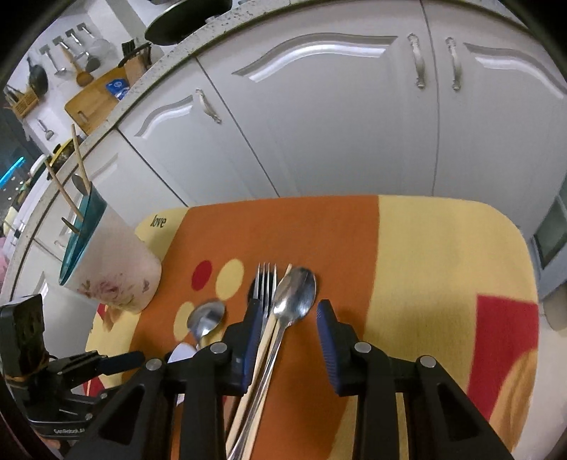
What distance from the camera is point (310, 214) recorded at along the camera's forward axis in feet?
0.683

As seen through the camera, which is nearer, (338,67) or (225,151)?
(338,67)

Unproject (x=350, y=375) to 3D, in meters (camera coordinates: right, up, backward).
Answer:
(0.024, -0.046, -0.068)

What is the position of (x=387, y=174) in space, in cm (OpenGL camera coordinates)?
(24.4, 18.4, -45.7)

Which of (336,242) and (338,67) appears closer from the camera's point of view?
(336,242)

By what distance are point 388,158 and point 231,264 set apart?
0.414 m

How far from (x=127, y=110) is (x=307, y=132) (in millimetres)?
558

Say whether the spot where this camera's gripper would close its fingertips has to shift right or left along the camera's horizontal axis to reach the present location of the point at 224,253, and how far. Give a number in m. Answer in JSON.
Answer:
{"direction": "left", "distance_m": 0.065}

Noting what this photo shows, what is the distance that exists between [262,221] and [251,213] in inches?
0.89

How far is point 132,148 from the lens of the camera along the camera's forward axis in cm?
58.8

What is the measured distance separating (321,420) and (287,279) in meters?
0.109

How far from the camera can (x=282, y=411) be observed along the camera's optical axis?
0.404 feet

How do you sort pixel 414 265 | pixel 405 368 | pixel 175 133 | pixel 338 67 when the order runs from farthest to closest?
pixel 175 133, pixel 338 67, pixel 414 265, pixel 405 368

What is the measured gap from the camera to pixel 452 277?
12.6 centimetres

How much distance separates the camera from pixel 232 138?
49.7 centimetres

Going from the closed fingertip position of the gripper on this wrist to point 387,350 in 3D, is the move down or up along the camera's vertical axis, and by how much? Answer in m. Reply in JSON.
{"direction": "down", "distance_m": 0.029}

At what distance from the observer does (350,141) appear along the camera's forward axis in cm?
41.5

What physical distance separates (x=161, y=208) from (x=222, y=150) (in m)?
0.397

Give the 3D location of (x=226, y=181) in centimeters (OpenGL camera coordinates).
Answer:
(-19.0, 22.6, -66.2)

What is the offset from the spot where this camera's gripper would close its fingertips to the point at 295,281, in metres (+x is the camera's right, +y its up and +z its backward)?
(0.007, 0.014, -0.034)

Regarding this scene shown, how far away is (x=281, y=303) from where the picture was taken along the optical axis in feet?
0.522

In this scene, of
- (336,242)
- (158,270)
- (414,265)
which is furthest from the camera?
(158,270)

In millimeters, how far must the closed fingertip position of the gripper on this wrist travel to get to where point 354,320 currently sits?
50

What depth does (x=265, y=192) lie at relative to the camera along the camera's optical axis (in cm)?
66.7

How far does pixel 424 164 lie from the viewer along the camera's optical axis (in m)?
0.390

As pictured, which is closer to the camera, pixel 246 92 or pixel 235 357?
pixel 235 357

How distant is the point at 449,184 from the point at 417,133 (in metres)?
0.165
